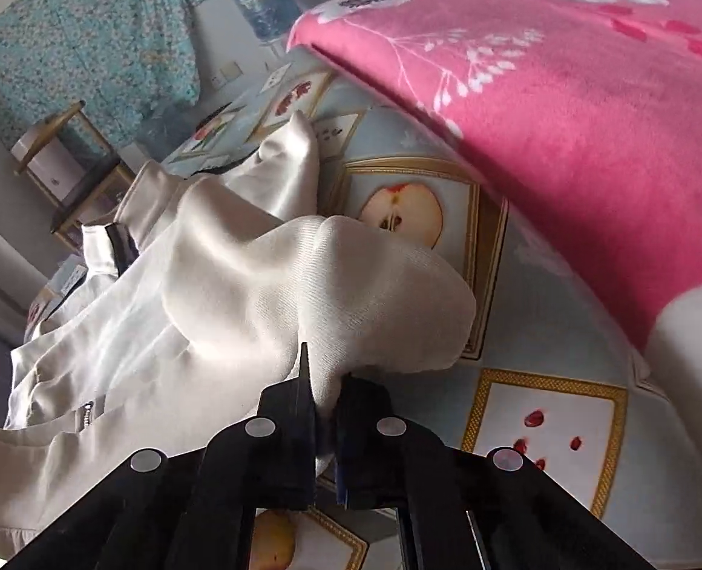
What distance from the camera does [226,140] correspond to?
48.5 cm

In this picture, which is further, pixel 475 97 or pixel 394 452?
pixel 475 97

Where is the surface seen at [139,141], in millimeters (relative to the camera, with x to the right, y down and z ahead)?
(-1031, -696, 1510)

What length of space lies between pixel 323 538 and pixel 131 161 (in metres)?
2.01

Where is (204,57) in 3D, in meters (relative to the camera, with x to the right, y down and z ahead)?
(-0.729, -1.150, 1.522)

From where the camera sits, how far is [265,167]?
0.32 metres

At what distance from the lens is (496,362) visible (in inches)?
5.97

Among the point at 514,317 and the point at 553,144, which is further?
the point at 553,144

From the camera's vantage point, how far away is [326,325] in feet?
0.34

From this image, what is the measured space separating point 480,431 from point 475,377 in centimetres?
2.4

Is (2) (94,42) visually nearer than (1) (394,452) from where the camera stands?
No

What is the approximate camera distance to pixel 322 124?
0.34m

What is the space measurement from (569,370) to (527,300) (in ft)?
0.13

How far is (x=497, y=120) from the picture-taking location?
237 millimetres

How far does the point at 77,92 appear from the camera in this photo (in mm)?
1319

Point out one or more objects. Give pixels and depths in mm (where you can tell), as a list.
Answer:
- jacket (378, 301): 111 mm
- pink flowered blanket (589, 94): 187 mm
- zip pocket (88, 412)

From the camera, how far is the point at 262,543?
0.496ft

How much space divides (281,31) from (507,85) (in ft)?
5.35
